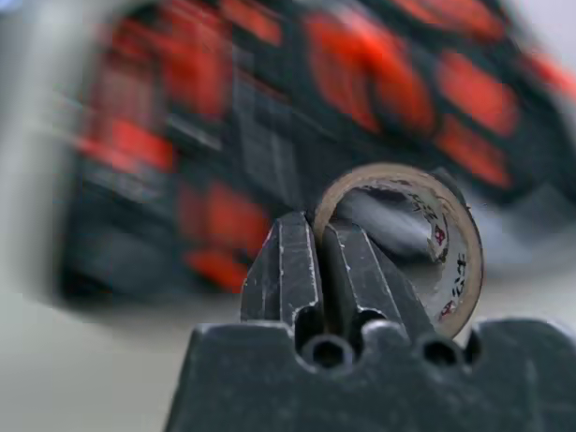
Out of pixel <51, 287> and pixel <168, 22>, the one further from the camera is pixel <168, 22>.
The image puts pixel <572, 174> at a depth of 18.3 cm.
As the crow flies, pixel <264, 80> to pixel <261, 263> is 17.6 cm.
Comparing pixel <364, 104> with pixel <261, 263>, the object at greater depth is pixel <364, 104>.
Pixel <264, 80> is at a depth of 22.5 cm.
